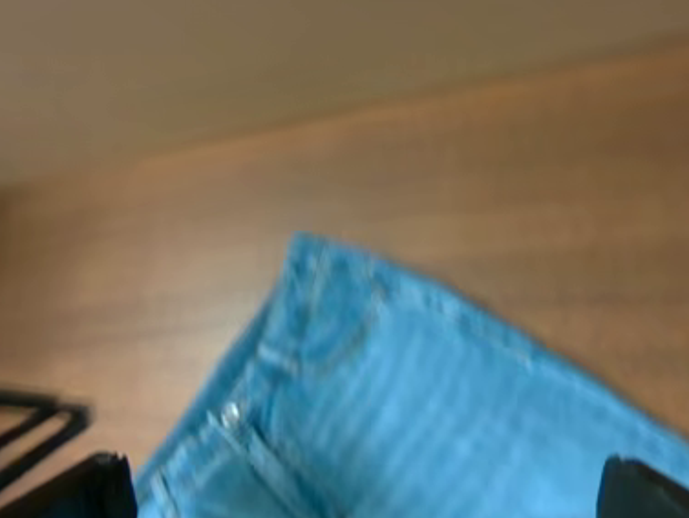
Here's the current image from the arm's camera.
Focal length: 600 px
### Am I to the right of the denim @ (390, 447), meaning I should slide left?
no

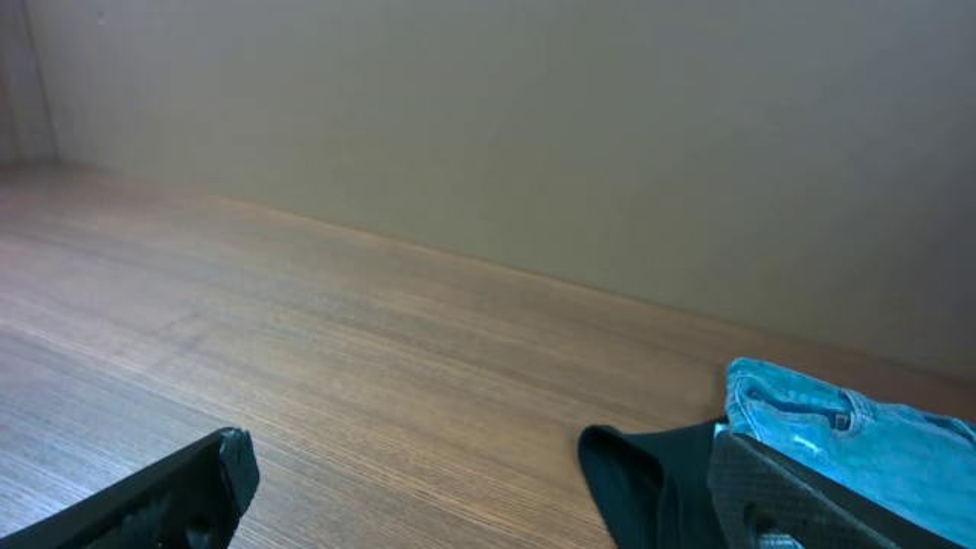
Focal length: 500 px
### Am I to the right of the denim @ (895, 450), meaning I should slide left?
no

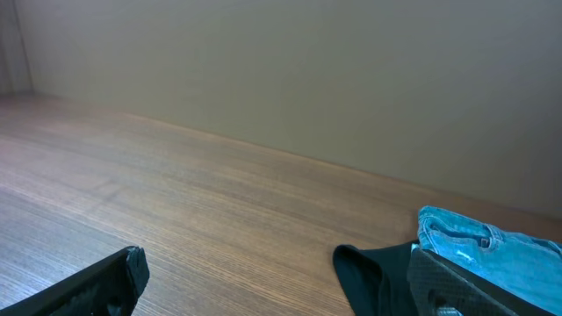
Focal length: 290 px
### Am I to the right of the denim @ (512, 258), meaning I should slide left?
no

